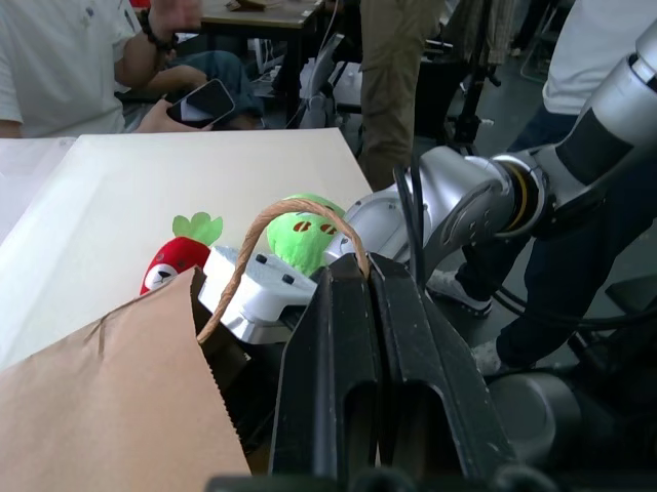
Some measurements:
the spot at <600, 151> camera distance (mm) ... 271
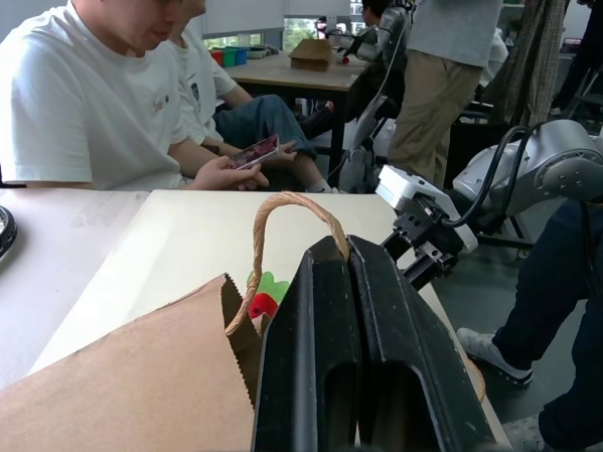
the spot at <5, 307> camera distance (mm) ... 398
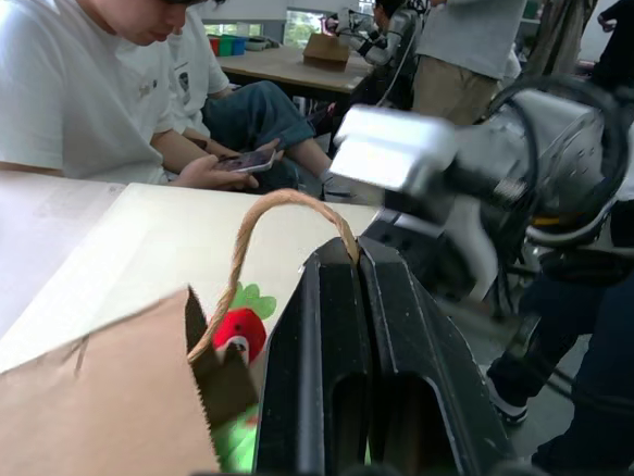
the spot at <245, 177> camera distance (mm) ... 843
